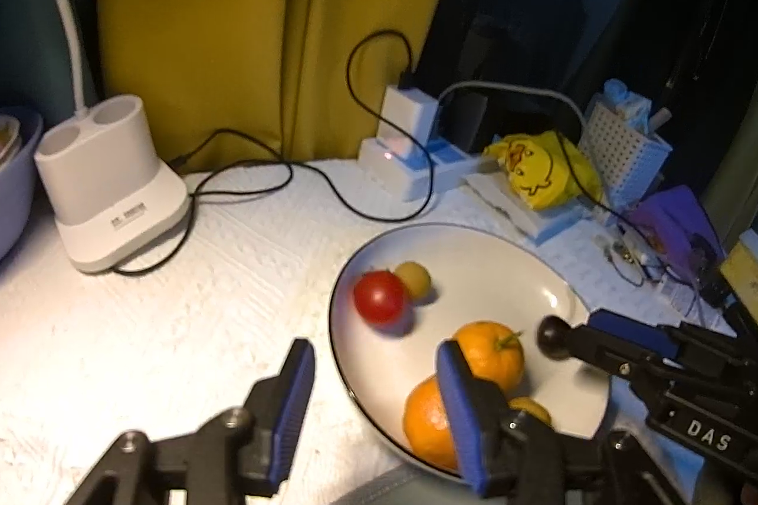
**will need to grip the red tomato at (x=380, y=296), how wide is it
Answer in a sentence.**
The true width of the red tomato at (x=380, y=296) is 0.029 meters.

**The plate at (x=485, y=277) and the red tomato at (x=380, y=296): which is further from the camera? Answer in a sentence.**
Between the plate at (x=485, y=277) and the red tomato at (x=380, y=296), the greater distance from the camera belongs to the plate.

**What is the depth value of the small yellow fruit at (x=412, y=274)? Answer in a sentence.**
The small yellow fruit at (x=412, y=274) has a depth from the camera of 0.214 meters.

